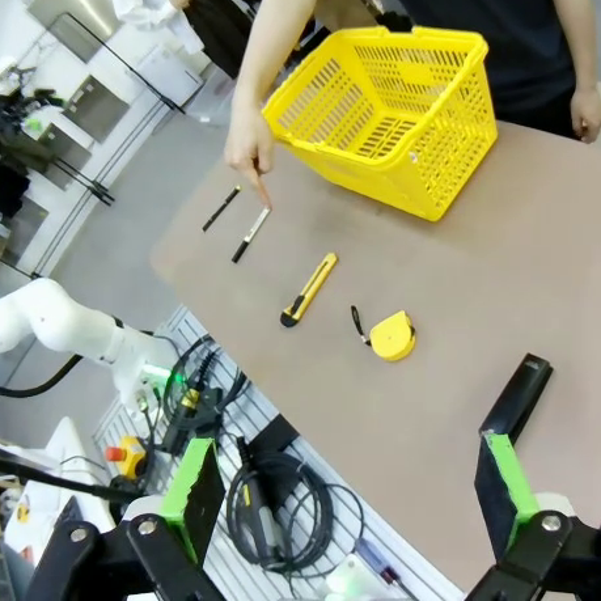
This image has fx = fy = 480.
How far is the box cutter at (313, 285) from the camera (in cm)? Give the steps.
Real size ~ 14.4 cm
Edge pixels: (283, 325), (337, 256)
Apparent size = sqrt((337 - 283)**2 + (325 - 256)**2) = 88 px
Depth = focal length * real size / apparent size = 480 * 14.4 / 88 = 78.5 cm
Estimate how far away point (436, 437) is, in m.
0.57
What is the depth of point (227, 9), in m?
2.01
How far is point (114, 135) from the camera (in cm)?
380.3
